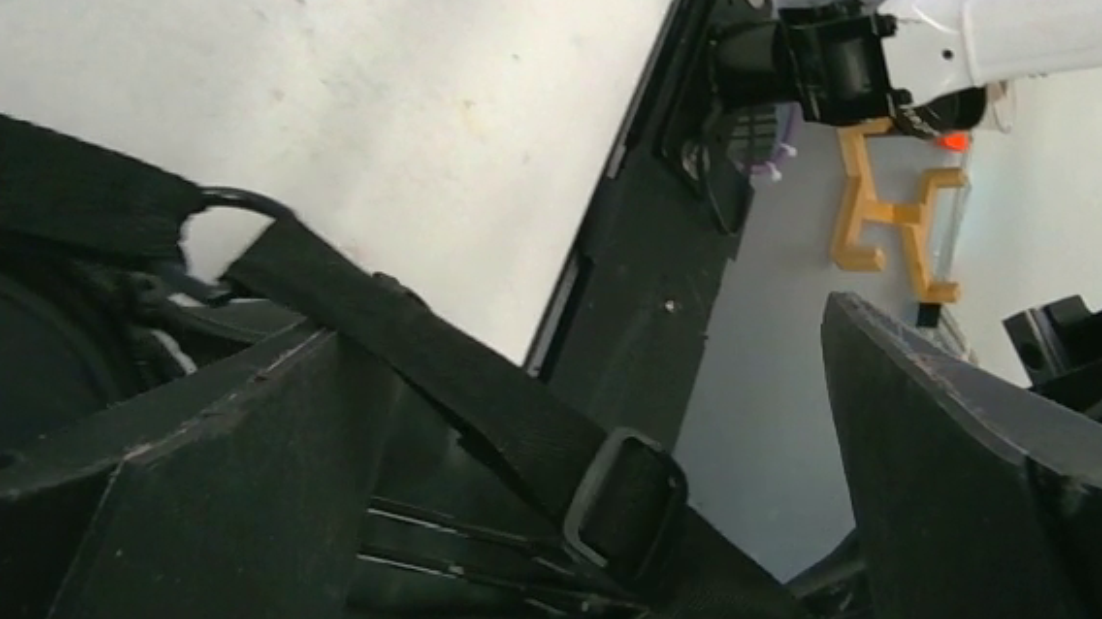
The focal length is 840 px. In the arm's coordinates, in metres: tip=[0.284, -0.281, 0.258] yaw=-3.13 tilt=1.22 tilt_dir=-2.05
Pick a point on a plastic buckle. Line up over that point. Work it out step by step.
Plastic buckle: at (627, 569)
Where the gripper would land: (91, 290)
Error right in the image ≈ -0.003 m
Error up in the image ≈ -0.044 m
Image right, in the arm's axes = (cos(yaw), sin(yaw)) = (cos(-3.13), sin(-3.13)) = (-1.000, -0.012)
Image up, in the arm's axes = (-sin(yaw), cos(yaw)) = (0.012, -1.000)
Move = error right × image right + error up × image up = -0.003 × (-1.000, -0.012) + (-0.044) × (0.012, -1.000) = (0.002, 0.044) m
Goal = tip + move = (0.284, -0.281) + (0.002, 0.044) = (0.286, -0.237) m
Distance to move = √(0.002² + 0.044²) = 0.044 m
Lined up to begin with (within 0.02 m)? 0.044 ≥ 0.02, so no
